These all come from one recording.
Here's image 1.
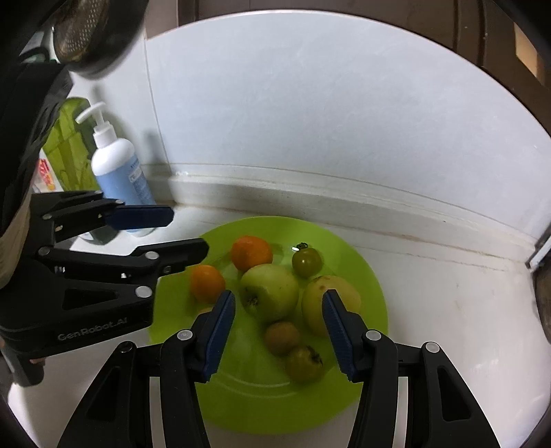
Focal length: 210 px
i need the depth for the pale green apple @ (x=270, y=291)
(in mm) 156mm
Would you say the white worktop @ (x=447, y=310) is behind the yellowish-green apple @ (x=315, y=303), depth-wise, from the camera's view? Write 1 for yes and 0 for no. 1
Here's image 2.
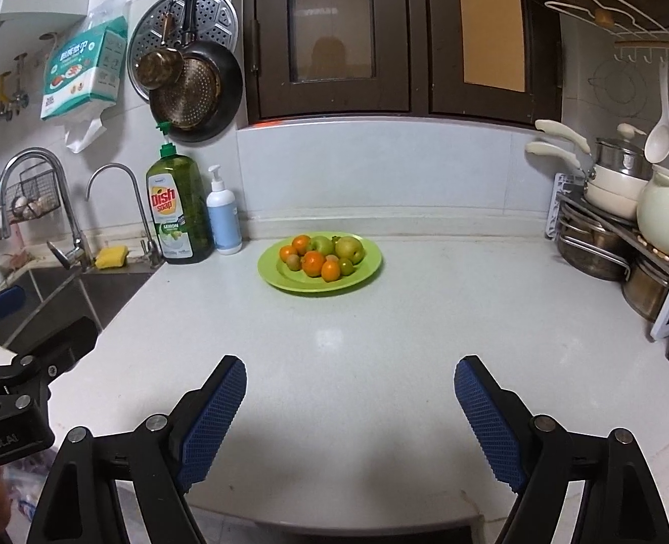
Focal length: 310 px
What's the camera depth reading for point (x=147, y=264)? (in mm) 664mm
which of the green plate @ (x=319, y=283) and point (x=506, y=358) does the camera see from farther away The green plate @ (x=319, y=283)
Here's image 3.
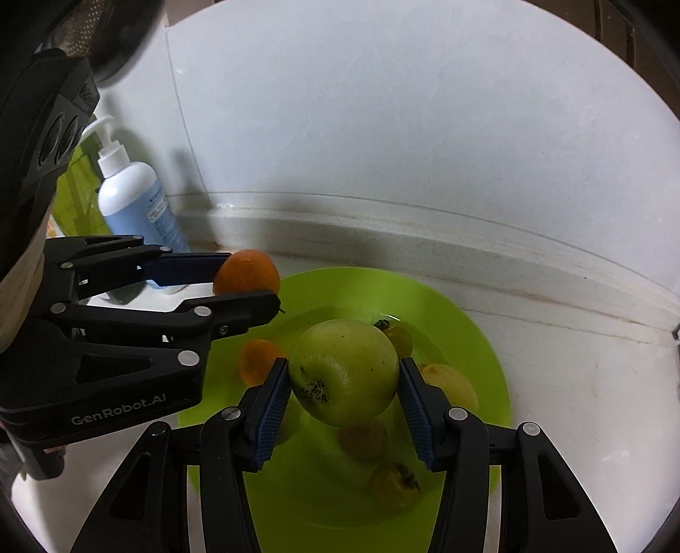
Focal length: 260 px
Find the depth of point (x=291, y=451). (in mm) 141mm
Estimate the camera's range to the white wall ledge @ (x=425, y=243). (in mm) 206mm
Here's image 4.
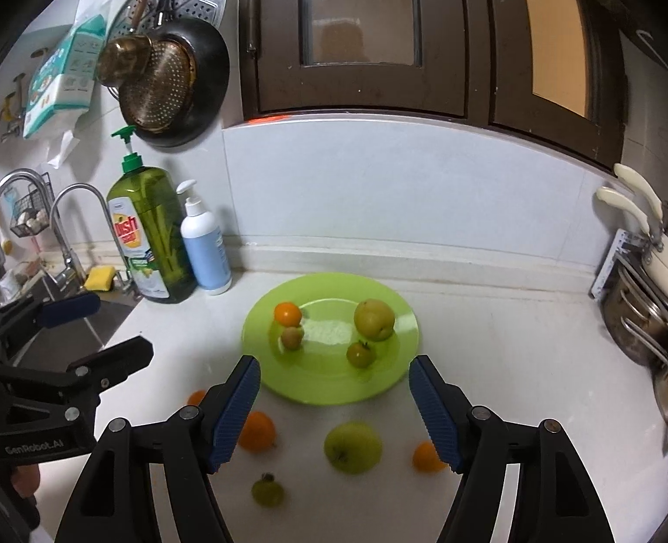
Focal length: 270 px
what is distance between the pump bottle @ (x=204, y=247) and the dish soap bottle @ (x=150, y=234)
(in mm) 87mm
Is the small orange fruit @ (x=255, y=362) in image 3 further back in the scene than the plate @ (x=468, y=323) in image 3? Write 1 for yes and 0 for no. 0
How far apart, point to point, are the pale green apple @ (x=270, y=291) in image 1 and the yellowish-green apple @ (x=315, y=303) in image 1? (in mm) 35mm
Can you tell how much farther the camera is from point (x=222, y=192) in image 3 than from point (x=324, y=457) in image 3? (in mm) 91mm
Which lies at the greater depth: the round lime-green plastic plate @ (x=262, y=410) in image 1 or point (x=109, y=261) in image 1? The round lime-green plastic plate @ (x=262, y=410) in image 1
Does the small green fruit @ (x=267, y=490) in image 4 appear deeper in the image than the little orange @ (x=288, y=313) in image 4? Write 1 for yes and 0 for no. 0
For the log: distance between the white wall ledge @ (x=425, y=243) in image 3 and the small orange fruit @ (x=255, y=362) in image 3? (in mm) 157mm
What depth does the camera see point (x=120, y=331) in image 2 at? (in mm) 422mm
